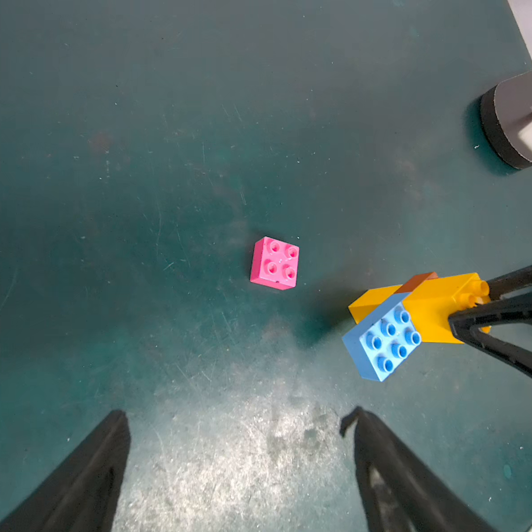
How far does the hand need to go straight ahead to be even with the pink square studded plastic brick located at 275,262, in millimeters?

around 142mm

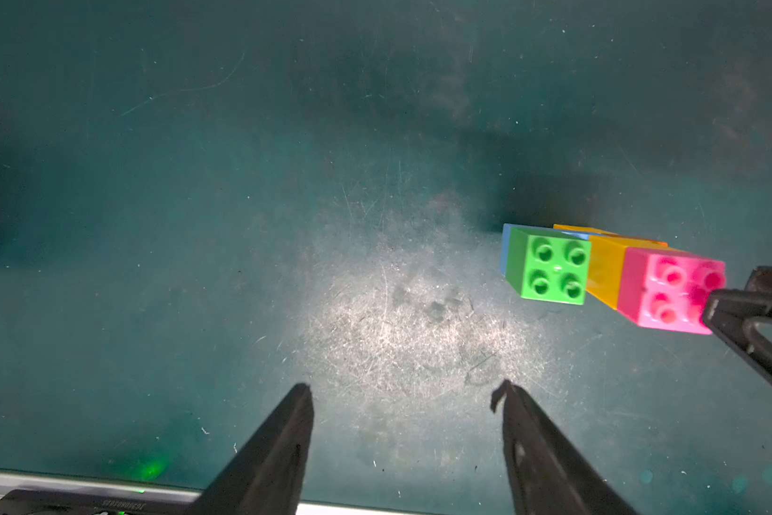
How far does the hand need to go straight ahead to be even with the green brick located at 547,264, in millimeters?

around 94mm

